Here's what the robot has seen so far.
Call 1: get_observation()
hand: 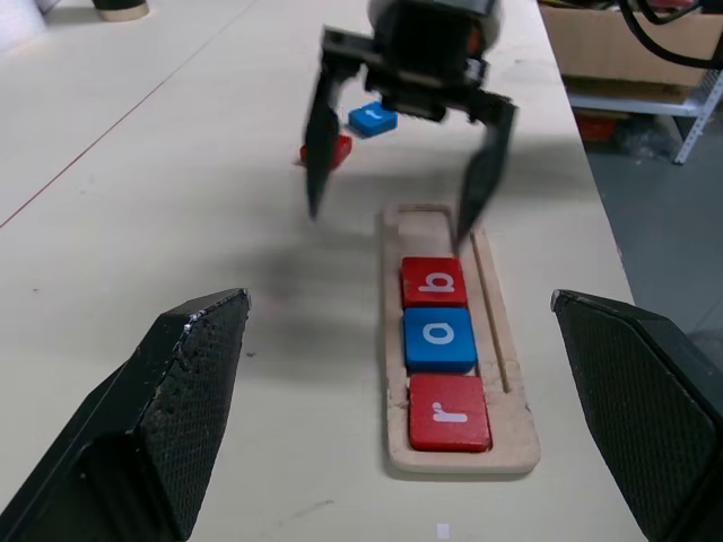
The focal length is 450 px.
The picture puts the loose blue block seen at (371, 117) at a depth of 0.361 metres.
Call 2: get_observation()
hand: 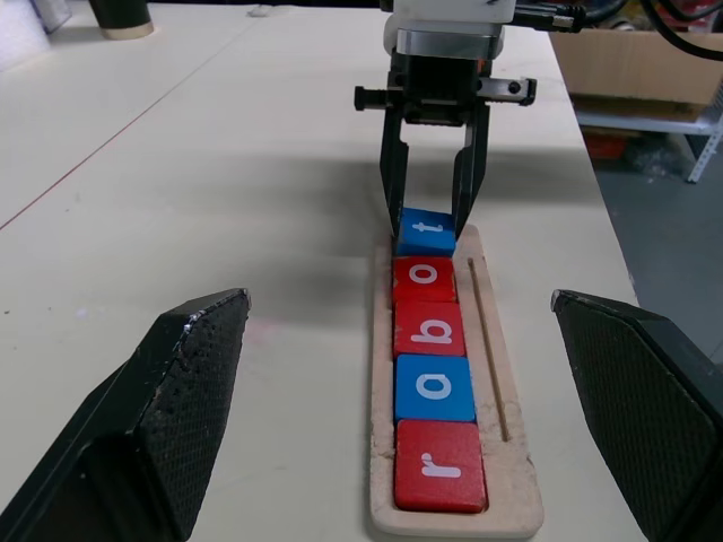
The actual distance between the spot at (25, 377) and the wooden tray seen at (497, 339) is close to 0.217 metres.
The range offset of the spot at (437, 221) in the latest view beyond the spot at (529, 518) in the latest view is 0.100 metres.
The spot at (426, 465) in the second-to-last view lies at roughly 0.169 metres from the camera.
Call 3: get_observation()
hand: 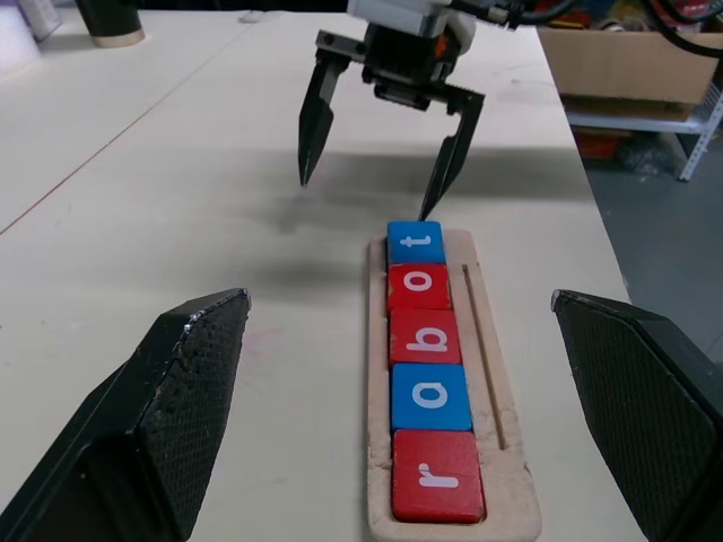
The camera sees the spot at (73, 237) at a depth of 0.284 metres.
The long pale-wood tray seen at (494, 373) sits 0.196 metres from the camera.
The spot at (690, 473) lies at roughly 0.061 metres from the camera.
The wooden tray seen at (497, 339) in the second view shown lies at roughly 0.208 metres from the camera.
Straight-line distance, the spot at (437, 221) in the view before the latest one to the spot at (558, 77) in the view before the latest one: 0.325 metres.
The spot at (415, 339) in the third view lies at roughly 0.204 metres from the camera.
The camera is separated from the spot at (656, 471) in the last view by 0.067 metres.
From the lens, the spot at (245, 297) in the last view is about 0.103 metres away.
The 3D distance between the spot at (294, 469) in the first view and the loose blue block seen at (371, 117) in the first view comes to 0.278 metres.
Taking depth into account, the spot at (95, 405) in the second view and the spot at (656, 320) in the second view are 0.087 metres apart.
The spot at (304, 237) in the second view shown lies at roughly 0.269 metres from the camera.
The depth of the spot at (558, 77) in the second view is 0.467 metres.
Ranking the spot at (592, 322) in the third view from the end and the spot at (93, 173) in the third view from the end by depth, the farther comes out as the spot at (93, 173) in the third view from the end.
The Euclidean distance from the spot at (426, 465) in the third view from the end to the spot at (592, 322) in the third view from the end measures 0.106 metres.
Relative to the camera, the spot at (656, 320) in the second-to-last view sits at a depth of 0.074 metres.
